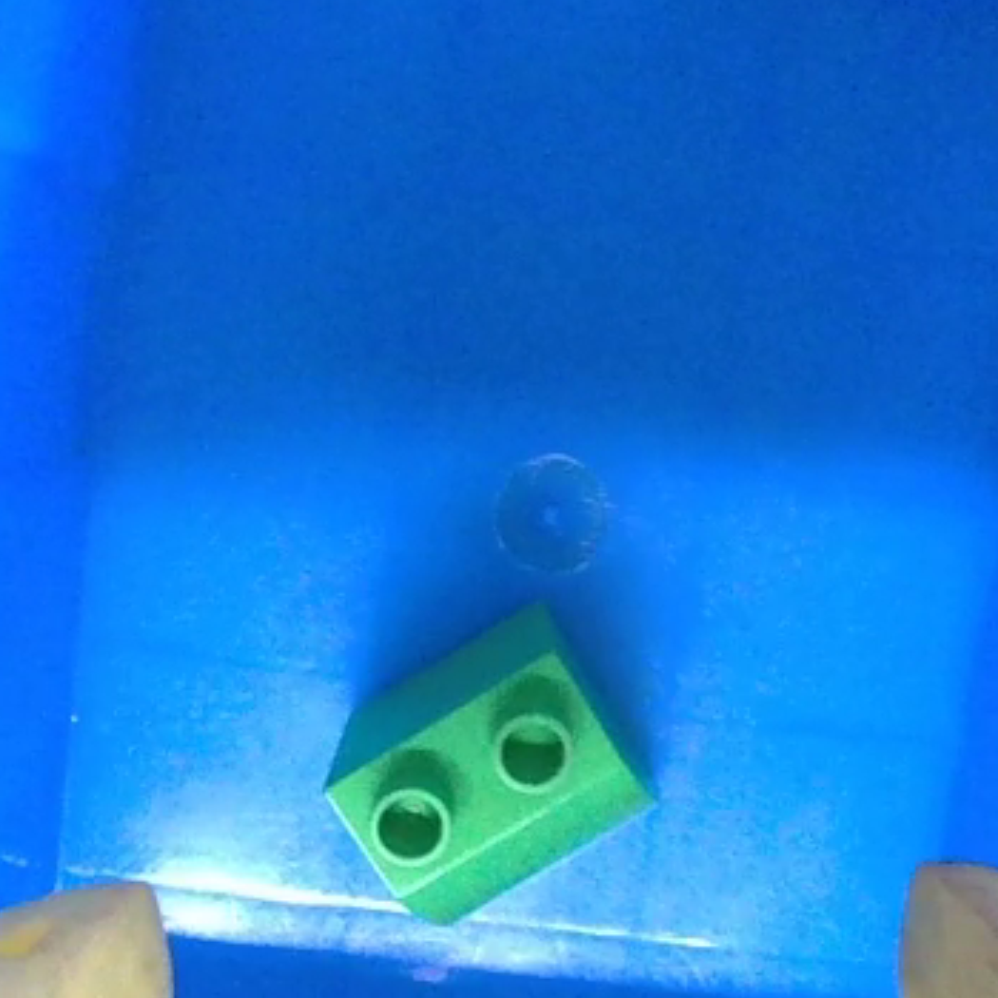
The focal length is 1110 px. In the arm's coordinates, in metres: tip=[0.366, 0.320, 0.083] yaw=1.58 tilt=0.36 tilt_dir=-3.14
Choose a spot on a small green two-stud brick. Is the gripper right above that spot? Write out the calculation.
Small green two-stud brick: pixel (491, 796)
Where the gripper would land: (530, 792)
Gap right in the image ≈ -0.005 m
Gap up in the image ≈ -0.001 m
Image right, in the arm's axes = (cos(yaw), sin(yaw)) = (cos(1.58), sin(1.58)) = (-0.009, 1.000)
Image up, in the arm's axes = (-sin(yaw), cos(yaw)) = (-1.000, -0.009)
Move = gap right · image right + gap up · image up = -0.005 · (-0.009, 1.000) + (-0.001) · (-1.000, -0.009) = (0.001, -0.005) m
Target = tip + move = (0.366, 0.320) + (0.001, -0.005) = (0.367, 0.315) m
Length of the move = √(0.001² + (-0.005)²) = 0.005 m
Lined up (within 0.02 m)? 0.005 < 0.02, so yes
